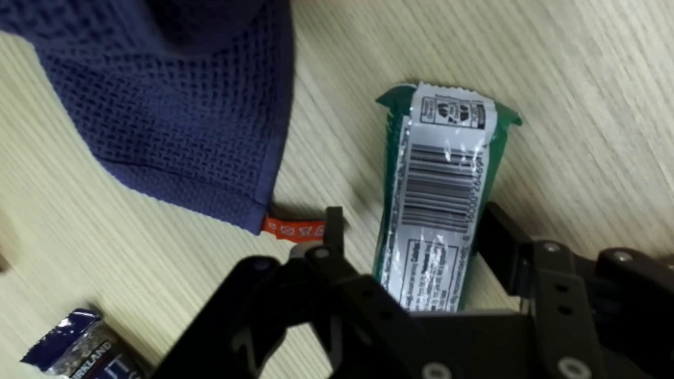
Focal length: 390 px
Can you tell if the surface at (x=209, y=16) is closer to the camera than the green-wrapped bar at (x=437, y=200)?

Yes

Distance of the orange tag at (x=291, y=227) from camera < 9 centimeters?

No

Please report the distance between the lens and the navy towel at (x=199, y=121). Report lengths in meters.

The navy towel at (x=199, y=121) sits about 0.17 meters away.

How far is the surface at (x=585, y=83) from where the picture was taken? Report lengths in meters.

Maybe 0.14 meters.

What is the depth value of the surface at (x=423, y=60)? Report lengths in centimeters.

Somewhere near 15 centimeters.

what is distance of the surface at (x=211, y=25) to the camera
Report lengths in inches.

About 5 inches from the camera.

